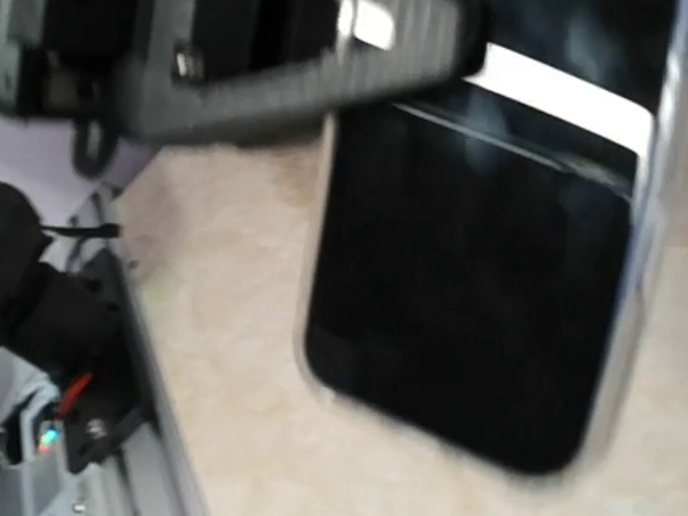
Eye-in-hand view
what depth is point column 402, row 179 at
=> about 16.1 cm
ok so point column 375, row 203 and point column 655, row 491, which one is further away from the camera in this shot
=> point column 655, row 491
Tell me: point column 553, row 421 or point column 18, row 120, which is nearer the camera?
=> point column 553, row 421
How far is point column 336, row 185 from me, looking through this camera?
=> about 16.9 cm
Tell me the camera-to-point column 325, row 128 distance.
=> about 17.3 cm
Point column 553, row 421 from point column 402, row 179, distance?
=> about 5.5 cm
